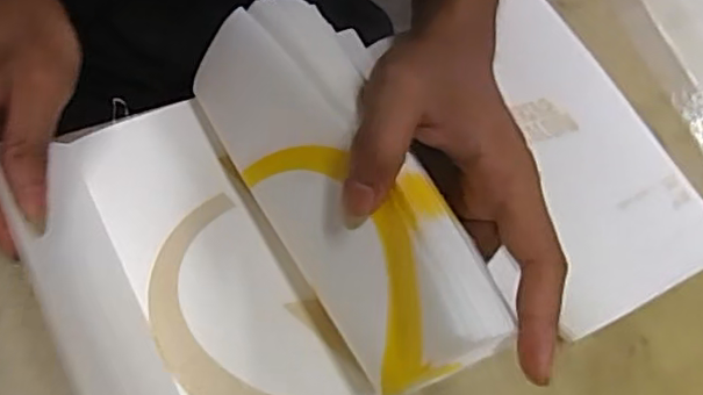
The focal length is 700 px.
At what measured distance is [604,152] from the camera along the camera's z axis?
15.98 inches

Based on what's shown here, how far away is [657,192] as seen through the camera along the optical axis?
40.5cm

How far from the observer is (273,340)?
33.0cm

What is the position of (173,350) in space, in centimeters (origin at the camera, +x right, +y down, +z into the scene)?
(-8.3, 6.9, 31.7)

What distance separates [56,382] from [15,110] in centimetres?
12.8

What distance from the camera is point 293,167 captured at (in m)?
0.327

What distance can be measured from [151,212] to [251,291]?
62mm

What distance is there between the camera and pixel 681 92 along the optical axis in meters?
0.448

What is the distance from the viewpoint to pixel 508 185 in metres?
0.301

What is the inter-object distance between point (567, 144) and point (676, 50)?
4.27 inches

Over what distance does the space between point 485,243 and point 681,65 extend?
20.8cm

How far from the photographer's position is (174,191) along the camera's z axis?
34.2 centimetres

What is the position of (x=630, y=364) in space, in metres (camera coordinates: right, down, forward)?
(0.129, 0.079, 0.384)

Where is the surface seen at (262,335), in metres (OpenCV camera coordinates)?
(-0.044, 0.063, 0.329)

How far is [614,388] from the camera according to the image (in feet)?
1.240

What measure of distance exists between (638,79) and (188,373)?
30.2 cm

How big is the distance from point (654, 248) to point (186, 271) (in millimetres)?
235

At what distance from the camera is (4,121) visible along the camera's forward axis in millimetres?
281
